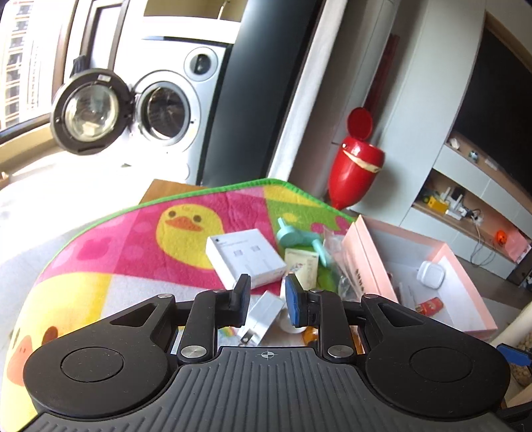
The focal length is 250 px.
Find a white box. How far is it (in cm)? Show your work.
Pixel: (235, 254)
Edge pixels: (212, 265), (278, 254)
Apparent size = √((278 − 212)² + (265 − 254)²) = 67 px
Real size ≈ 7.4 cm
Depth = focal length × real size / apparent size = 250 × 7.4 / 67 = 27.6 cm
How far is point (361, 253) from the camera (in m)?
0.302
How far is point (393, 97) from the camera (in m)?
1.339
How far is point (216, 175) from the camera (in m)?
1.326
